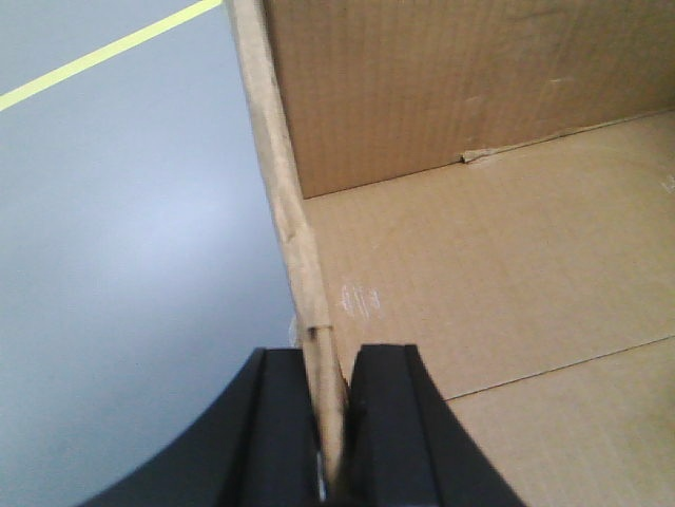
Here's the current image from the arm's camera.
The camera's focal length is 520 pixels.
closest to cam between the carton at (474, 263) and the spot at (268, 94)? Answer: The spot at (268, 94), it seems.
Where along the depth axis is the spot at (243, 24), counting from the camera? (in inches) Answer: Looks like 4.5 in.
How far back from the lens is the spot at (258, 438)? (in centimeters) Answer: Estimated at 8.0 cm.
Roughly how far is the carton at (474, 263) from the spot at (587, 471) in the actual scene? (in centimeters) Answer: It comes to 12.0 cm.
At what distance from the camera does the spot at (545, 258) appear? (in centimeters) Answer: Roughly 31.6 cm.
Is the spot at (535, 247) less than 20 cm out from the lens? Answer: No
